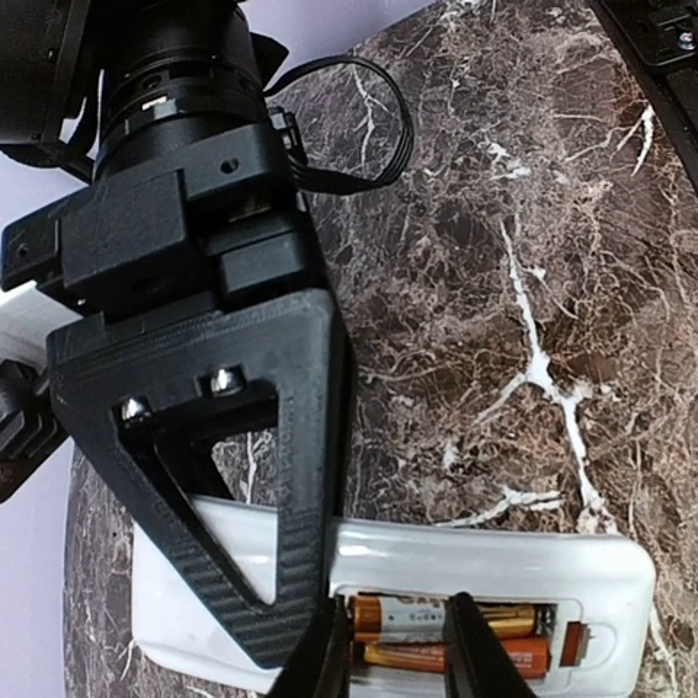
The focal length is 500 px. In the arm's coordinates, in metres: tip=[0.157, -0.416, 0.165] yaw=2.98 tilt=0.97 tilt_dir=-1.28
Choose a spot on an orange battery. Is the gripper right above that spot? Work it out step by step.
Orange battery: pixel (530, 653)
Spot straight below the gripper: (414, 612)
Gap right in the picture ~ 0.020 m
Gap up in the picture ~ -0.012 m
Picture right, in the arm's axes = (cos(yaw), sin(yaw)) = (cos(2.98), sin(2.98)) = (-0.987, 0.161)
Picture up, in the arm's axes = (-sin(yaw), cos(yaw)) = (-0.161, -0.987)
Move = gap right * picture right + gap up * picture up = 0.020 * (-0.987, 0.161) + (-0.012) * (-0.161, -0.987) = (-0.018, 0.015) m
Goal = tip + move = (0.157, -0.416) + (-0.018, 0.015) = (0.139, -0.401) m
Length of the move = sqrt((-0.018)**2 + 0.015**2) = 0.023 m
Lined up (within 0.02 m)? 0.023 >= 0.02, so no
